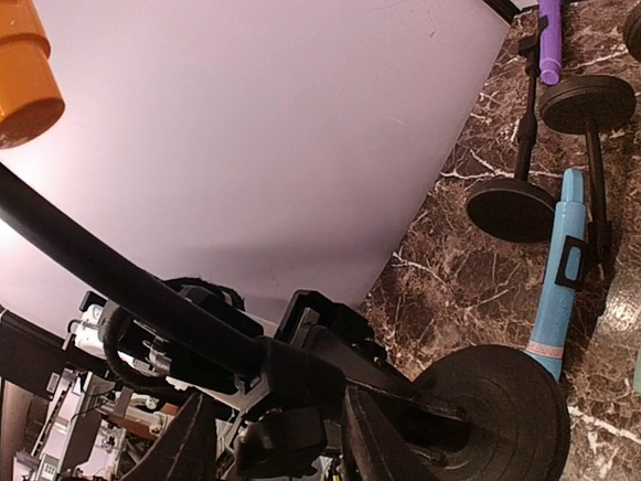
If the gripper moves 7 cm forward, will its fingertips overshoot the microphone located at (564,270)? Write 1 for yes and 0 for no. 0
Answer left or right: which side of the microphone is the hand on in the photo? left
